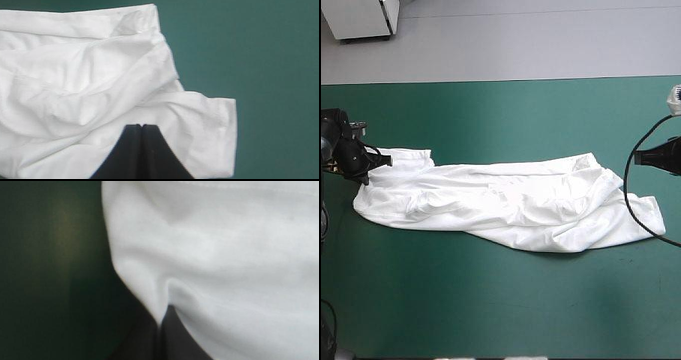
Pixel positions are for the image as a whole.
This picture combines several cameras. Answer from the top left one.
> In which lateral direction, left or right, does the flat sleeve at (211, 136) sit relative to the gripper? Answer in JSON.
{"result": "right"}
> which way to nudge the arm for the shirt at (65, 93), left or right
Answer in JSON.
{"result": "left"}
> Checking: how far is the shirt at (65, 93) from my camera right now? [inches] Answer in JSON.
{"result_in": 15.9}
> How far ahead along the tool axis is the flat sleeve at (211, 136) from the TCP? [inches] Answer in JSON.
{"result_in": 8.4}
